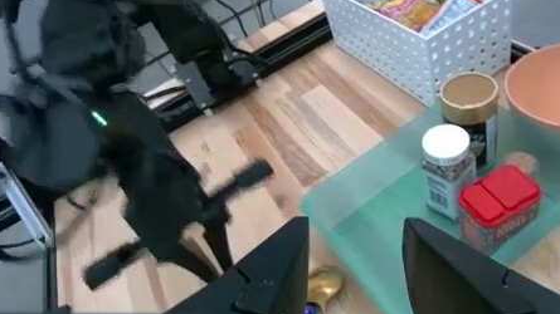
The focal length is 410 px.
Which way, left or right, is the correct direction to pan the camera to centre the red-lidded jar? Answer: right
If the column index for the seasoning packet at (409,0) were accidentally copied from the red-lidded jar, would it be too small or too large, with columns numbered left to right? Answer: too large
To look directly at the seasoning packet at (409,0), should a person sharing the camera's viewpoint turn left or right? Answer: right
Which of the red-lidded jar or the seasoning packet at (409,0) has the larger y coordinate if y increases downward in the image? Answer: the red-lidded jar
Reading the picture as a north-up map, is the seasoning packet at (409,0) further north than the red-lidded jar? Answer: yes
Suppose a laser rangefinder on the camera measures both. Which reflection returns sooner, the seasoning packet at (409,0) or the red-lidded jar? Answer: the red-lidded jar
